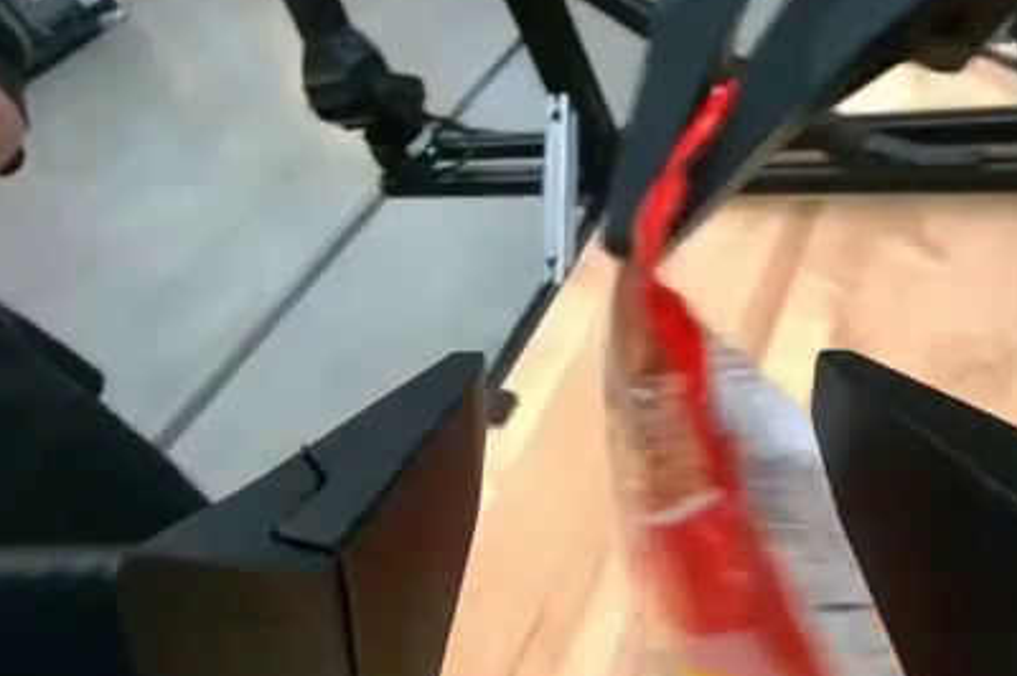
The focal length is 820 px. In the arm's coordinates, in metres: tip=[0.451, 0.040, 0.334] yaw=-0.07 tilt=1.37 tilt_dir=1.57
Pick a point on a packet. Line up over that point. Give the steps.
Packet: pixel (705, 466)
Where the gripper would land: (691, 491)
Error right in the image ~ 0.003 m
Error up in the image ~ 0.003 m
Image right, in the arm's axes = (cos(yaw), sin(yaw)) = (cos(-0.07), sin(-0.07)) = (0.998, -0.070)
Image up, in the arm's axes = (-sin(yaw), cos(yaw)) = (0.070, 0.998)
Move = error right * image right + error up * image up = 0.003 * (0.998, -0.070) + 0.003 * (0.070, 0.998) = (0.003, 0.003) m
New position = tip + move = (0.451, 0.040) + (0.003, 0.003) = (0.454, 0.043) m
Distance to move = sqrt(0.003**2 + 0.003**2) = 0.004 m
Lined up to begin with (within 0.02 m)? 0.004 < 0.02, so yes
